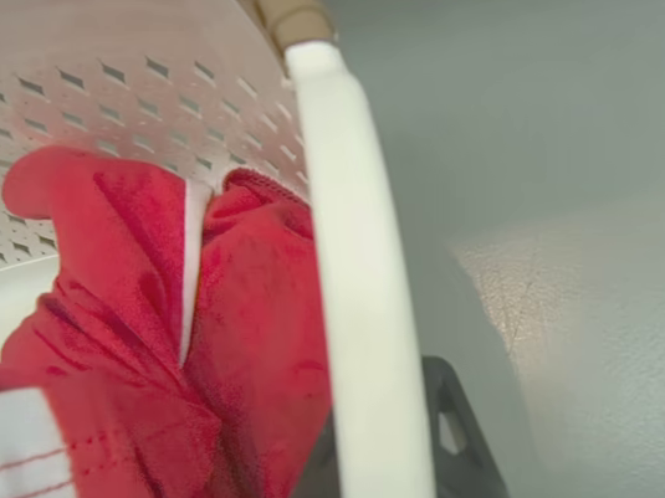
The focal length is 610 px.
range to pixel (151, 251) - 19 centimeters
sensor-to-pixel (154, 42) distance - 18 centimeters
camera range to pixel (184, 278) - 19 centimeters
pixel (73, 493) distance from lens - 12 centimeters
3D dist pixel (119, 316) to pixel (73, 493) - 6 centimeters
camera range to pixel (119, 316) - 17 centimeters
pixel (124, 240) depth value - 19 centimeters
